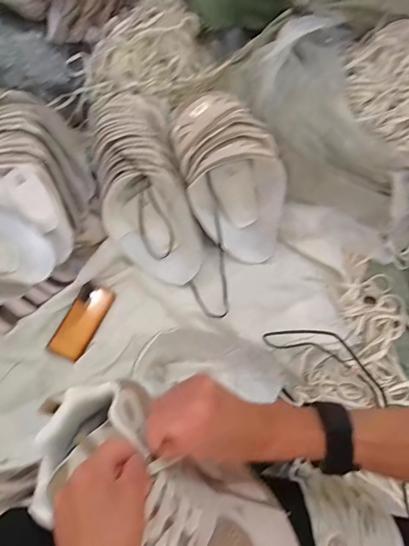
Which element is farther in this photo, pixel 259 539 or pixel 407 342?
pixel 407 342

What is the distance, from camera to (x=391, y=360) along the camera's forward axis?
0.702 m

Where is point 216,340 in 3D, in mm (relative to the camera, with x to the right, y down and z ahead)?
(22, 124, 657)

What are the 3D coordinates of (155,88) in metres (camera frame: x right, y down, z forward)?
(-0.117, -0.439, 0.843)

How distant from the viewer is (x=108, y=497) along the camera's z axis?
247mm

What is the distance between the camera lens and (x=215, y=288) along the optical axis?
84.3 centimetres

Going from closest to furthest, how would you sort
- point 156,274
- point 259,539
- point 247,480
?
point 259,539, point 247,480, point 156,274

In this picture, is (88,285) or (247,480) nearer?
(247,480)

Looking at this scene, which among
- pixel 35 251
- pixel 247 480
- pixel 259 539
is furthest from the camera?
pixel 35 251

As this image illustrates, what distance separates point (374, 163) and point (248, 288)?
1.154ft

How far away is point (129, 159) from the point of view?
69.5 cm

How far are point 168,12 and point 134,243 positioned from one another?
0.607 meters

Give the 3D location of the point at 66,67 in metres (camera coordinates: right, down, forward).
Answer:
(-0.359, -0.535, 0.918)

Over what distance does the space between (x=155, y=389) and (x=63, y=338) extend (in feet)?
0.774

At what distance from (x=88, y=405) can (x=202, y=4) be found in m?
1.014

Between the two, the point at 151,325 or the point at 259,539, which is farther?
the point at 151,325

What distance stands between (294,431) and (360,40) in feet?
2.965

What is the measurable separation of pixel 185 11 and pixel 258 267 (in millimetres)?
686

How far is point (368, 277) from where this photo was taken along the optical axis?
0.790 metres

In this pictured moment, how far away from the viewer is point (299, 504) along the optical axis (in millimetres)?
329

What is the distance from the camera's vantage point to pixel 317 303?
734 mm

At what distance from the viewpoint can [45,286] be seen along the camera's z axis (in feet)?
2.428

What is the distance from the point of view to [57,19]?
863 millimetres
